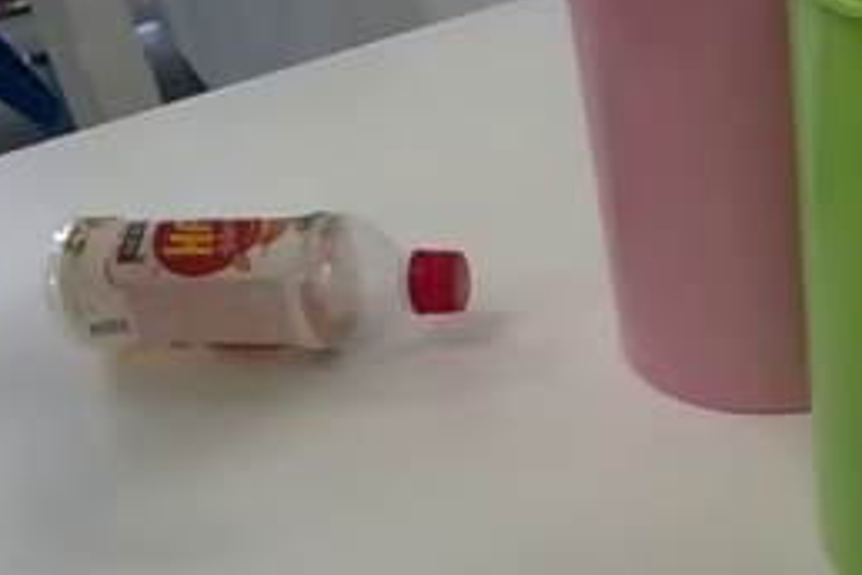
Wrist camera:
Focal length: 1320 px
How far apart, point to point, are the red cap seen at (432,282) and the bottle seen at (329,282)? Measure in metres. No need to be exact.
0.05 m.
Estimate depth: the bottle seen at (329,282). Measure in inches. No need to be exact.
23 in.
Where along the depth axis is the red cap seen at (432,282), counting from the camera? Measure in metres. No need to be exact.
0.59 m.
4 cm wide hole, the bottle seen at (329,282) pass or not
No.
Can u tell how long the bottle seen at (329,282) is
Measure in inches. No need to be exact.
8 in.
